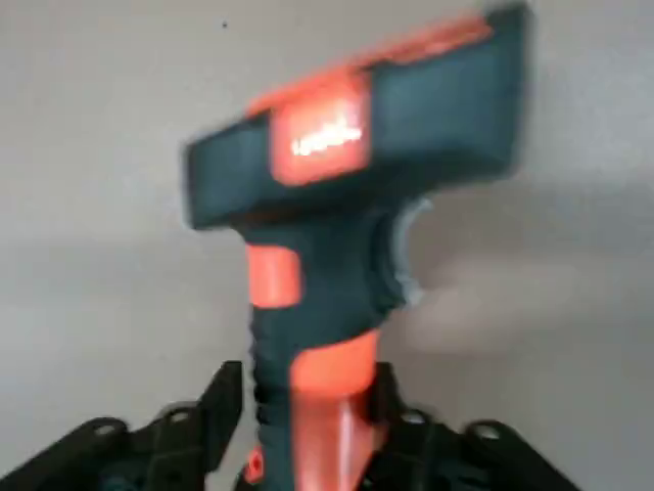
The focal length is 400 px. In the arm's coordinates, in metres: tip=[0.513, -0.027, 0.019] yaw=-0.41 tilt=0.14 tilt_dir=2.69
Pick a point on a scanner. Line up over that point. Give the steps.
Scanner: pixel (327, 275)
Going straight down, the gripper lands at: (307, 379)
Error right in the image ~ 0.012 m
Error up in the image ~ 0.045 m
Image right, in the arm's axes = (cos(yaw), sin(yaw)) = (cos(-0.41), sin(-0.41)) = (0.917, -0.399)
Image up, in the arm's axes = (-sin(yaw), cos(yaw)) = (0.399, 0.917)
Move = error right * image right + error up * image up = 0.012 * (0.917, -0.399) + 0.045 * (0.399, 0.917) = (0.029, 0.036) m
Goal = tip + move = (0.513, -0.027) + (0.029, 0.036) = (0.542, 0.009) m
Distance to move = sqrt(0.029**2 + 0.036**2) = 0.046 m
Lined up already (within 0.02 m)? 0.046 >= 0.02, so no
